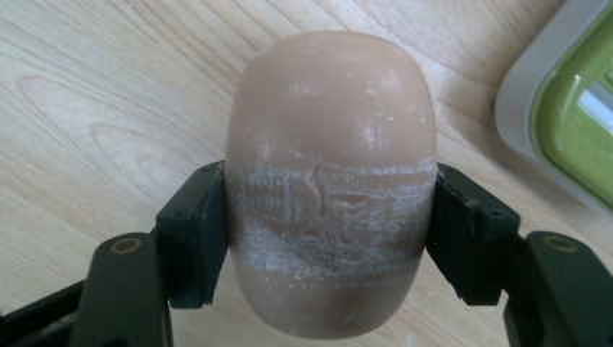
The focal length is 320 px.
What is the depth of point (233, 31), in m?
0.111
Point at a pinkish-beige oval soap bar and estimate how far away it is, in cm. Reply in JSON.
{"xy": [330, 161], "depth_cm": 6.4}
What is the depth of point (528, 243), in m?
0.065
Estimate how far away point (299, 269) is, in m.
0.073
